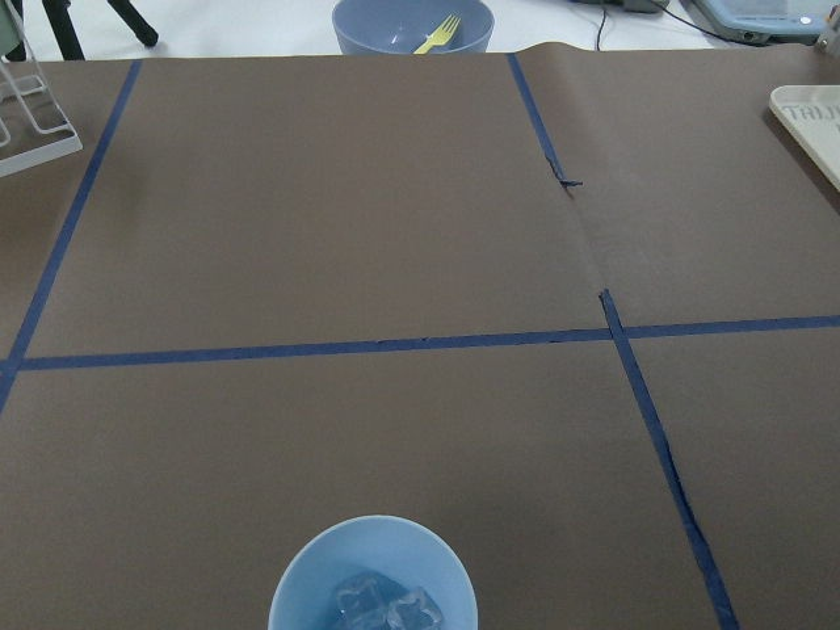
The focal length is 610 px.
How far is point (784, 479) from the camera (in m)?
0.358
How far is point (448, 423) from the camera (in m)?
0.376
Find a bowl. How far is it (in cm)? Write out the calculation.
Location: (372, 26)
Edge pixels: (334, 27), (492, 27)
Span in the image = 492 − 334 = 158 px
True span ≈ 19.3 cm
Depth = focal length × true span ÷ span in the image = 610 × 19.3 ÷ 158 = 74.5 cm
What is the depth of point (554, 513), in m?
0.341
